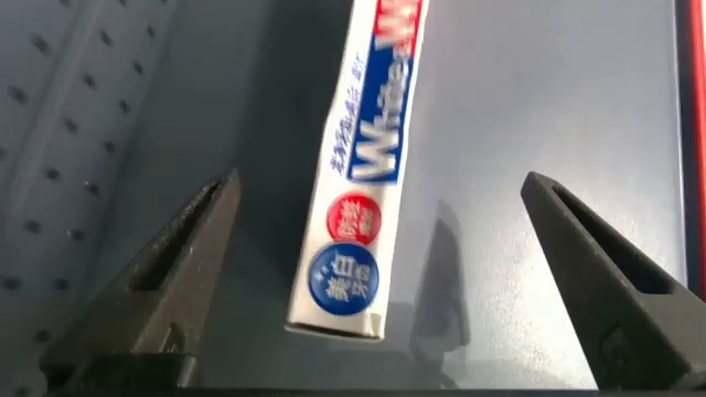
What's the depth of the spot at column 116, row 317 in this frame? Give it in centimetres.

Approx. 7.1 cm.

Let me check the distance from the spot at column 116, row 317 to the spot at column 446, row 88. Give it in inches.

Approx. 5.9 in.

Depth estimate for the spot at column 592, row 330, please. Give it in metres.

Approx. 0.088 m.

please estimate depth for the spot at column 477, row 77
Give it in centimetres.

Approx. 16.4 cm.

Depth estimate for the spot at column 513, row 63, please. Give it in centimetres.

Approx. 16.5 cm.

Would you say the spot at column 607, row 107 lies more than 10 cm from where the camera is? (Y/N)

Y.

